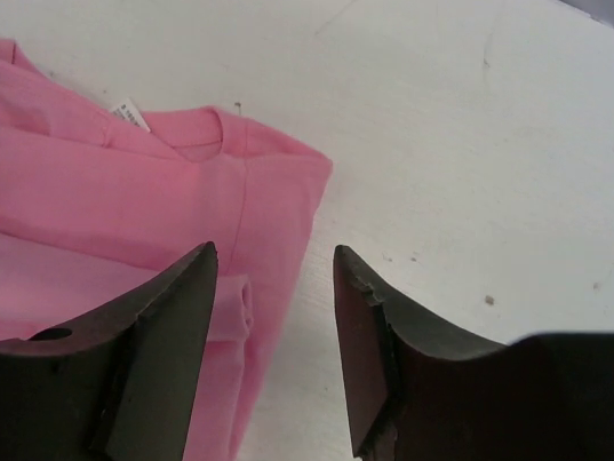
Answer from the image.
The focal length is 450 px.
Looking at this frame, should the TCP go left to align with the pink cloth seen at <58, 205>? Write 1 for yes and 0 for no.

1

How deep is the pink cloth seen at <58, 205> relative to the fingertips, in the gripper's pointing direction?

9.4 centimeters

